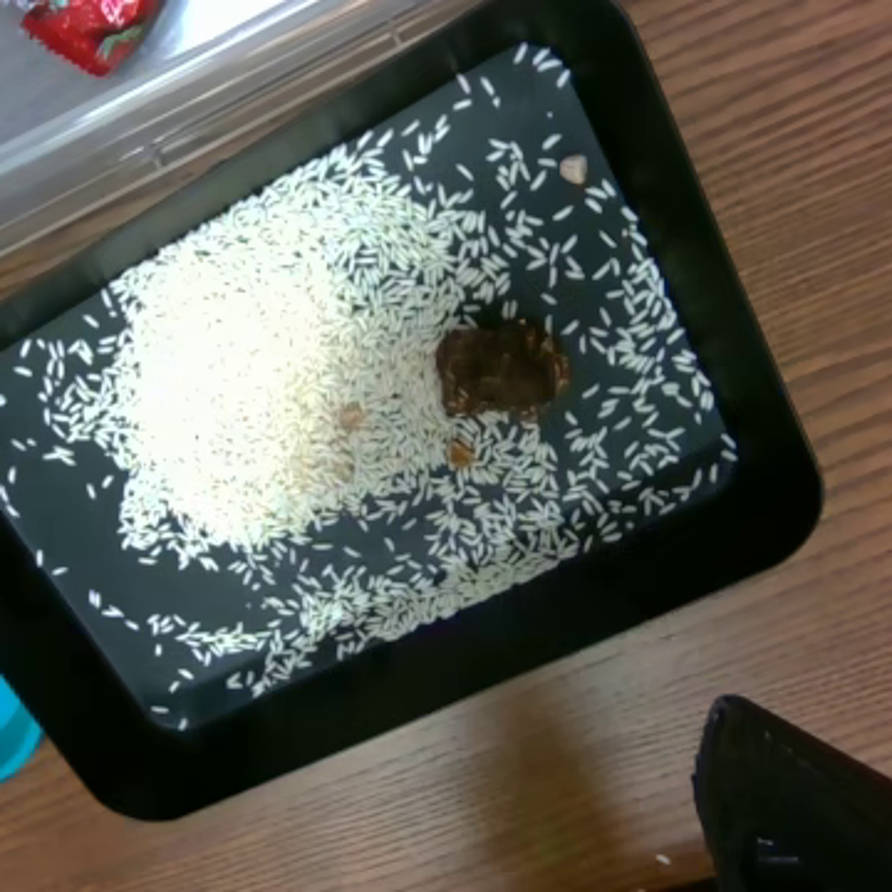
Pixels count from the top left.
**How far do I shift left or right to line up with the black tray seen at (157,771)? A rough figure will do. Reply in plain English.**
Seen from the wrist camera, the black tray seen at (157,771) is offset from the fingertips by 0.07 m to the left.

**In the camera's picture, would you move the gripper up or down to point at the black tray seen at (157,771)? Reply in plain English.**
To aim directly at the black tray seen at (157,771), the end effector must shift, in its own camera frame, down.

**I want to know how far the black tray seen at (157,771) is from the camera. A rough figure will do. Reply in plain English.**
Relative to the camera, the black tray seen at (157,771) sits at a depth of 0.32 m.

